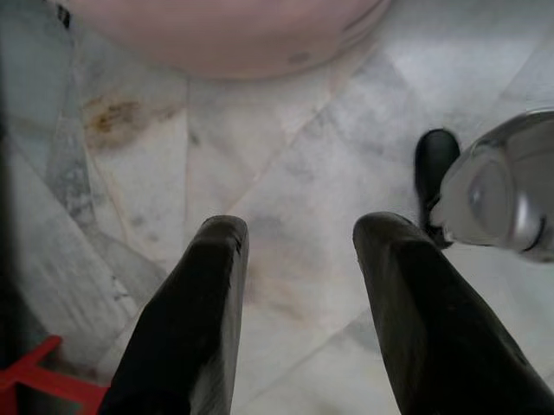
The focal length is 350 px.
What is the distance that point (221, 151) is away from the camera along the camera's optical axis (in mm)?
647

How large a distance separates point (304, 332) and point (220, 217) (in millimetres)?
618

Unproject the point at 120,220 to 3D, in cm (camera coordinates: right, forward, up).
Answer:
(-34.0, 73.6, -3.1)

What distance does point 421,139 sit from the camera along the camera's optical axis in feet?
1.803

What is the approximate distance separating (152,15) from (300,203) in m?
0.364

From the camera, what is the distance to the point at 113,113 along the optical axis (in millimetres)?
688

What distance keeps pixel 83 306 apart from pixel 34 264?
164 millimetres

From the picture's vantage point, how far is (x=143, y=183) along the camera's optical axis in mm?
706

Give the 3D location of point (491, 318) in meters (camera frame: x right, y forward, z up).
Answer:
(0.037, 0.061, -0.020)

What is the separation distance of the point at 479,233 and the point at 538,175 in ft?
0.254

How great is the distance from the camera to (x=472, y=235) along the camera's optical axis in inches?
11.46

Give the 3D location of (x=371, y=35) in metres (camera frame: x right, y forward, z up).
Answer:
(0.141, 0.539, 0.265)

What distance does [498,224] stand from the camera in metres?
0.239

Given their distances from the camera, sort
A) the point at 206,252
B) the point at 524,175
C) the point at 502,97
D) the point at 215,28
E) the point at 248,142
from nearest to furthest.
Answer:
the point at 206,252 < the point at 524,175 < the point at 215,28 < the point at 502,97 < the point at 248,142

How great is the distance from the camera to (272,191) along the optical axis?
0.628m

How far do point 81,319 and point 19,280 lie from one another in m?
0.199

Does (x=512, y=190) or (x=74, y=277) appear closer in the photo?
(x=512, y=190)

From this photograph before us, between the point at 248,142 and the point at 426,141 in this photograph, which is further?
the point at 248,142

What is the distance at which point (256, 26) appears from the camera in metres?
0.373

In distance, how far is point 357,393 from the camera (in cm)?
65.5

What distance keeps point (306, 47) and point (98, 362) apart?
840 millimetres

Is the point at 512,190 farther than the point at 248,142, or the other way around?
the point at 248,142

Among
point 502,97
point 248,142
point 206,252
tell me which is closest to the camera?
point 206,252
